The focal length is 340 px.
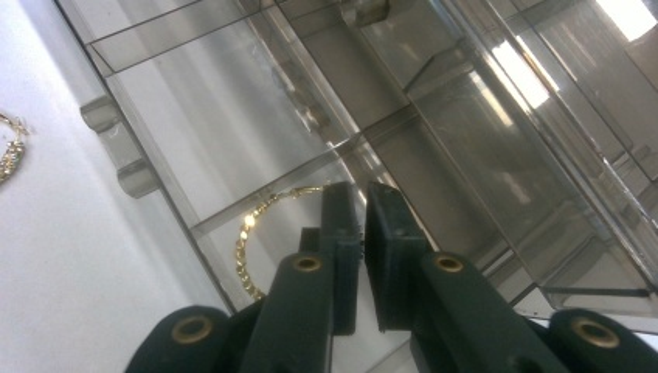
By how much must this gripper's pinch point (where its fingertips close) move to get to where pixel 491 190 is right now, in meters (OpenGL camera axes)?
(0.039, 0.005, 0.014)

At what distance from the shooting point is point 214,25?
179 mm

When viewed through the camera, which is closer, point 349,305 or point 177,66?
point 349,305

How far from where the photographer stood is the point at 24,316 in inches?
5.01

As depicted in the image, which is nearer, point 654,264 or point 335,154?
point 654,264

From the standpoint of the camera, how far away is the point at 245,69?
0.177 m

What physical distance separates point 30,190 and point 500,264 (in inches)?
8.63

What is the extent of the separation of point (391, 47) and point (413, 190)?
3.55 inches

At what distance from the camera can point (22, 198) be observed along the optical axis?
5.41 inches

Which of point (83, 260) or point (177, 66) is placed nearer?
point (83, 260)

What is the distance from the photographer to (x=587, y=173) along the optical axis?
0.073 m

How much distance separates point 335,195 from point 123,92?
0.418 ft

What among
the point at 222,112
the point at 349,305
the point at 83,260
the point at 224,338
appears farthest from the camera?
the point at 222,112

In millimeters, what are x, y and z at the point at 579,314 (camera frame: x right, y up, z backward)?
(42, -21, -56)

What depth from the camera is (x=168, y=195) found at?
0.151 metres

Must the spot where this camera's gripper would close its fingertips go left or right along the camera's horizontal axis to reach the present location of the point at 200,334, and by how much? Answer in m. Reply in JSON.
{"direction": "left", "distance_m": 0.029}

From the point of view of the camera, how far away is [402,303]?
7.6 centimetres

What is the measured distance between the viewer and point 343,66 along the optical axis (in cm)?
18.7

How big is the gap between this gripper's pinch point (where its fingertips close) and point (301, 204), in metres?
0.057

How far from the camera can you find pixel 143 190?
0.350 feet

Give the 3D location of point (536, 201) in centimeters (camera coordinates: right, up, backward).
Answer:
(5.4, -0.4, -8.6)

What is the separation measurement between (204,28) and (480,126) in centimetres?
15.4

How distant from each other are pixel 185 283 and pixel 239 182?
1.97 inches

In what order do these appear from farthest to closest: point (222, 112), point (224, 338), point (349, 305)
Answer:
point (222, 112)
point (349, 305)
point (224, 338)

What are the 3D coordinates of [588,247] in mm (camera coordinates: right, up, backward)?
(63, -15, -80)

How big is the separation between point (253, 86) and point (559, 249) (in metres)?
0.149

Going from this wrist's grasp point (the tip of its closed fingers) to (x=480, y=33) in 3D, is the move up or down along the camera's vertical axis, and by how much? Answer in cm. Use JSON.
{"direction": "up", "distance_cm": 4.2}
